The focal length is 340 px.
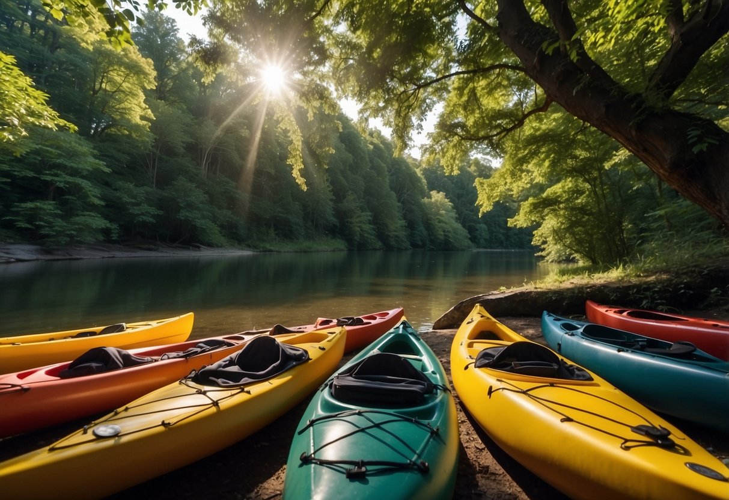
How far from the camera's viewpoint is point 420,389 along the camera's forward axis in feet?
8.81

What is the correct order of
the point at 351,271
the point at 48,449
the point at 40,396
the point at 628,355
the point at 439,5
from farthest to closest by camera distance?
the point at 351,271 → the point at 439,5 → the point at 628,355 → the point at 40,396 → the point at 48,449

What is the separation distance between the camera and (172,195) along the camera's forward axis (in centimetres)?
2359

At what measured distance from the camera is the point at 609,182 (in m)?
11.4

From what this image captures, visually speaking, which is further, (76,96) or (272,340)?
(76,96)

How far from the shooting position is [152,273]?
14.3 metres

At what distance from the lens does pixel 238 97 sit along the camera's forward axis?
32531mm

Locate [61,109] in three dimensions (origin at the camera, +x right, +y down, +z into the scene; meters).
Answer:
(-17.63, -8.15, 19.91)

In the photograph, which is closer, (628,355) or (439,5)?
(628,355)

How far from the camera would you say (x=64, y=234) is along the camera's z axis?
56.4 ft

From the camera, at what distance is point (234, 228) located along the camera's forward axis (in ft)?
98.7

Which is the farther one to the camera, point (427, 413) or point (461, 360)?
point (461, 360)

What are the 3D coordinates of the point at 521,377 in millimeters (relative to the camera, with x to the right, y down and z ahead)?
(1366, 1108, 2973)

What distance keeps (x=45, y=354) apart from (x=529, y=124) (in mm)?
11520

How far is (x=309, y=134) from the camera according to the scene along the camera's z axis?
12.2 m

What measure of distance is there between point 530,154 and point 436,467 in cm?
932

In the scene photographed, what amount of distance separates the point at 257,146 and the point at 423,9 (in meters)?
29.0

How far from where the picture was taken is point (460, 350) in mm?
4113

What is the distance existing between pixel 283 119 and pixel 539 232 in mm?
10998

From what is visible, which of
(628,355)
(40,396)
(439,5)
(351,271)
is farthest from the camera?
(351,271)

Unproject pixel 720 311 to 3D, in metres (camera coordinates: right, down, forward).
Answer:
(6.32, 1.09, 6.08)

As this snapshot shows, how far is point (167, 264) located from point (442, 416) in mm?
19262

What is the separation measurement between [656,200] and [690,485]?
1303cm
